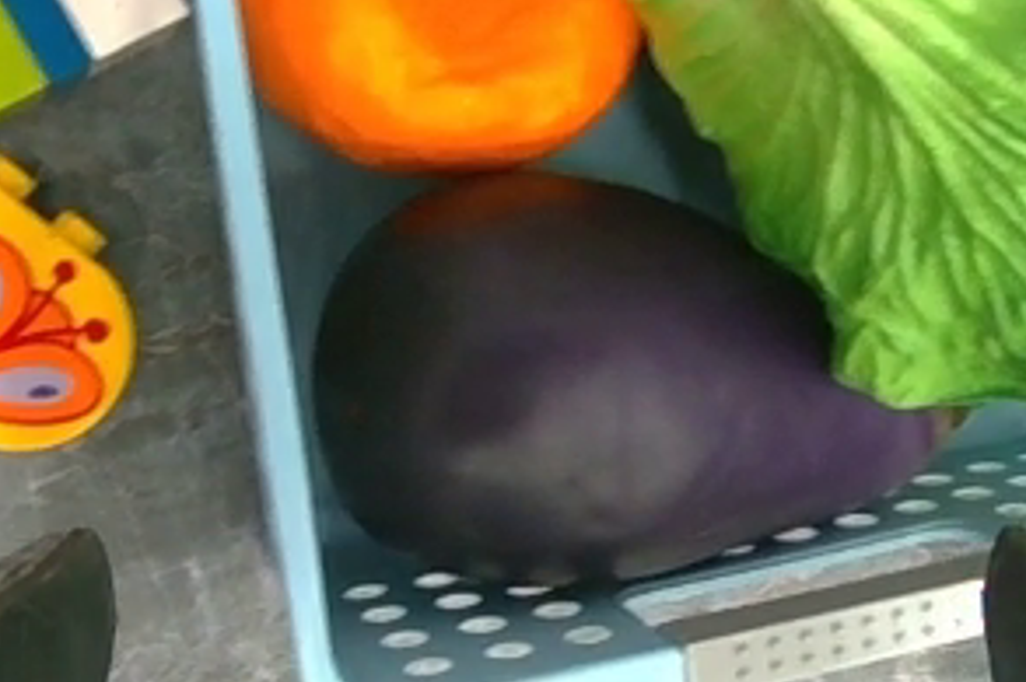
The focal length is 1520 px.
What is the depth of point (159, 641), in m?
0.311
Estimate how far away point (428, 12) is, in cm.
25.8
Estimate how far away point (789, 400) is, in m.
0.277
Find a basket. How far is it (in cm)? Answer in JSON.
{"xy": [453, 669], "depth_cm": 25.6}
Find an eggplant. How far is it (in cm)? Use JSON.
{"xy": [590, 417], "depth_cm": 26.1}
